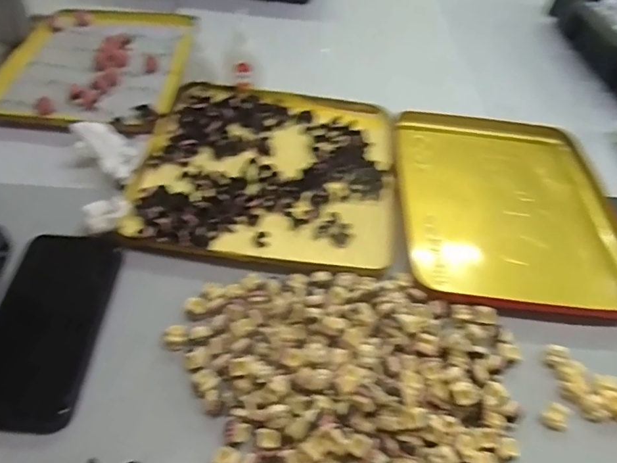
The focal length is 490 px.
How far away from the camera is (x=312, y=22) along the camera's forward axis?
0.721 meters

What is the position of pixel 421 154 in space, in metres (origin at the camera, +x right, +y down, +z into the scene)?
(0.119, -0.081, 0.529)

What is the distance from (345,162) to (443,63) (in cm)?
34.8

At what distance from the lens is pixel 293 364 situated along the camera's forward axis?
33.9 cm

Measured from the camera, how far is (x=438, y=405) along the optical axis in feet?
1.105

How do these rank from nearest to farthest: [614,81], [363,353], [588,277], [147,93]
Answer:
[363,353], [588,277], [147,93], [614,81]

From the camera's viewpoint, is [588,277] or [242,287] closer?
[242,287]

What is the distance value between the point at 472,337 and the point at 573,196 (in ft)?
0.718

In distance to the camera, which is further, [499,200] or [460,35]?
[460,35]

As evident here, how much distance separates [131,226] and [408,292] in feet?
0.771

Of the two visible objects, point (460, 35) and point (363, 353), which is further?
point (460, 35)

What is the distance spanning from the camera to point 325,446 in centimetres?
29.4

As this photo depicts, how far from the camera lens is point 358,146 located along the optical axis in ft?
1.728

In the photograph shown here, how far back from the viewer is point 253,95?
0.557m

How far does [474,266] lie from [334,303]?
0.144 metres

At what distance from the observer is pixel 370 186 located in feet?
1.601

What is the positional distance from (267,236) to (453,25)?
0.553 meters

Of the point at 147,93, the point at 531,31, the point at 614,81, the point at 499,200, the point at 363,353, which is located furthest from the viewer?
the point at 531,31

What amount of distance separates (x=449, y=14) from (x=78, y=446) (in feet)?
2.592

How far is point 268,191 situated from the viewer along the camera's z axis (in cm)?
46.6

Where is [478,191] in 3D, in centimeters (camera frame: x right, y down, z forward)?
(17.2, -4.1, 51.4)

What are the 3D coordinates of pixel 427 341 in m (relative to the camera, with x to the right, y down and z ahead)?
(0.084, 0.078, 0.357)

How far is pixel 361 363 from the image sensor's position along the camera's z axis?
33.5 centimetres
